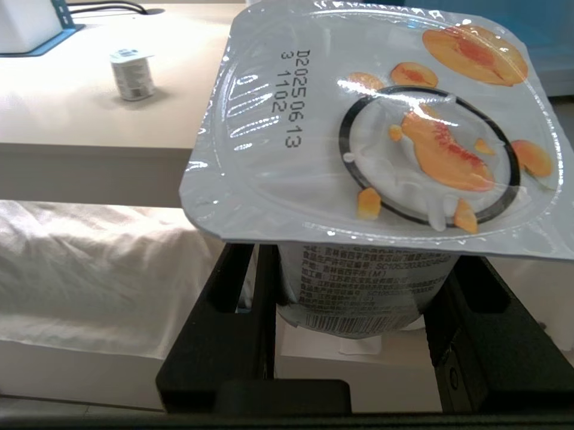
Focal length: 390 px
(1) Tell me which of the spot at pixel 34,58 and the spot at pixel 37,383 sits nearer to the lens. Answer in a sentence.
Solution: In this photo, of the spot at pixel 34,58 and the spot at pixel 37,383, the one closer to the camera is the spot at pixel 34,58.
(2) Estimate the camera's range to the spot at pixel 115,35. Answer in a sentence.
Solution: Seen from the camera, the spot at pixel 115,35 lies at a depth of 83.9 centimetres.
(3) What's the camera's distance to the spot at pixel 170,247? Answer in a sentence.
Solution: From the viewpoint of this photo, the spot at pixel 170,247 is 79.5 centimetres away.
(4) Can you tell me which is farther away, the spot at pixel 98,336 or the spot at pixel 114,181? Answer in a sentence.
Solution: Comparing the spot at pixel 98,336 with the spot at pixel 114,181, the object at greater depth is the spot at pixel 98,336.
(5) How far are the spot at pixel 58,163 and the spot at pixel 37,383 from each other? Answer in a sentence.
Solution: Going straight from the spot at pixel 58,163 to the spot at pixel 37,383 covers 87.0 centimetres.
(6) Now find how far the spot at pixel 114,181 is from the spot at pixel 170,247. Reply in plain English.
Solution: Straight-line distance, the spot at pixel 170,247 to the spot at pixel 114,181: 28.4 centimetres.
